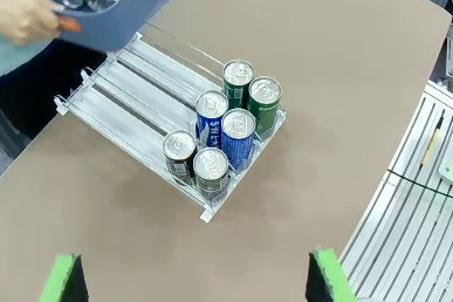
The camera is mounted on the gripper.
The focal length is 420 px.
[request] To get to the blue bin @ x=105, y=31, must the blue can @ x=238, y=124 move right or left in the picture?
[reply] left
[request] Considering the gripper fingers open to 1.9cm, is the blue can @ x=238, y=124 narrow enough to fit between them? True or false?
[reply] false
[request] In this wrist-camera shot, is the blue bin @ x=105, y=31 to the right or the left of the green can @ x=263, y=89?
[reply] left
